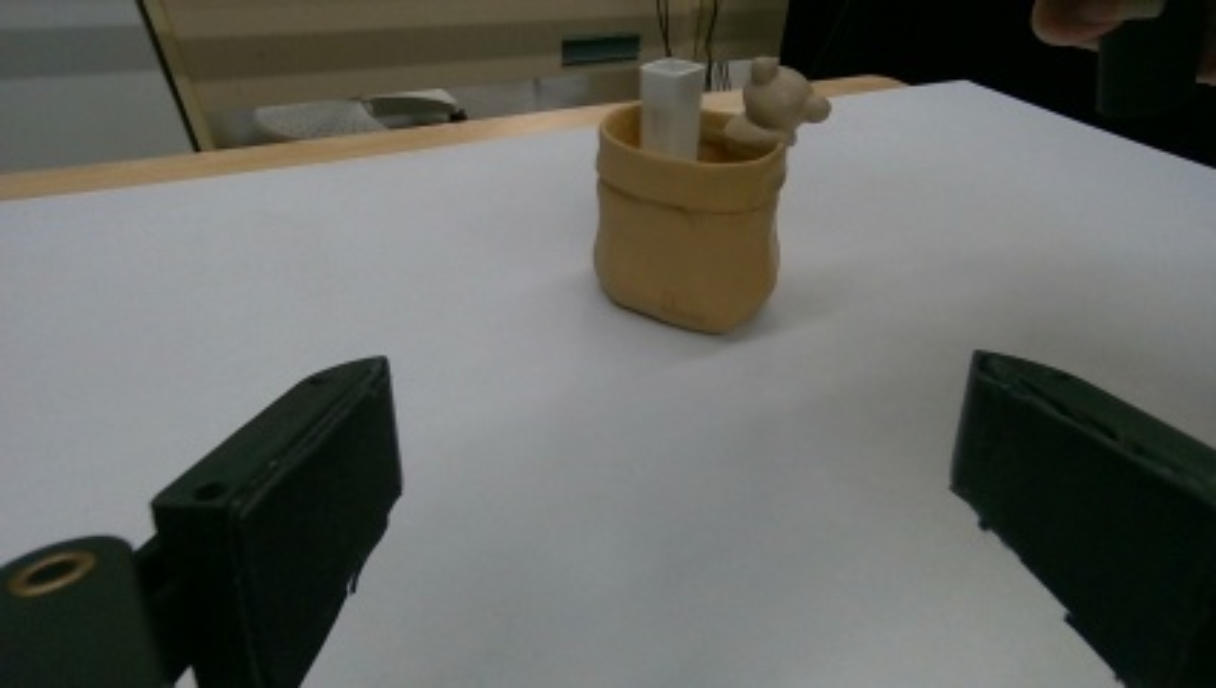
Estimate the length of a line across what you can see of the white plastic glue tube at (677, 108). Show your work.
Actual size ≈ 2.2 cm
Opposite edges: (644, 105), (698, 110)
Apparent size = √((698 - 644)² + (110 - 105)²) = 54 px
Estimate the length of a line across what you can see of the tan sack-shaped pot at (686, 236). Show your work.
Actual size ≈ 7.1 cm
Opposite edges: (599, 214), (771, 226)
Apparent size = √((771 - 599)² + (226 - 214)²) = 172 px
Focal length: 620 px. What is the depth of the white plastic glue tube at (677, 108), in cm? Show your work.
Distance = focal length · actual size / apparent size = 620 · 2.2 / 54 = 25.3 cm
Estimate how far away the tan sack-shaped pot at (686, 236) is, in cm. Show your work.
Distance = focal length · actual size / apparent size = 620 · 7.1 / 172 = 25.6 cm
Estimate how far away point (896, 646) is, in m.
0.169
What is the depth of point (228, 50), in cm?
117.9
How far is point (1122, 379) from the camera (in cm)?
26.4
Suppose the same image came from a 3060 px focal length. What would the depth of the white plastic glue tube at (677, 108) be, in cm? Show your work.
Distance = focal length · actual size / apparent size = 3060 · 2.2 / 54 = 124.7 cm
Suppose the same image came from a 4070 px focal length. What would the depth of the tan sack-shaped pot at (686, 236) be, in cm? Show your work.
Distance = focal length · actual size / apparent size = 4070 · 7.1 / 172 = 168.0 cm
